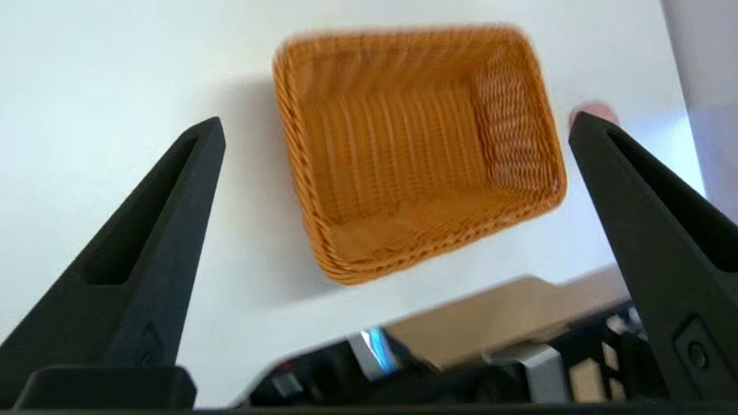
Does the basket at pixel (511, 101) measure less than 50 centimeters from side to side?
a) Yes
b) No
a)
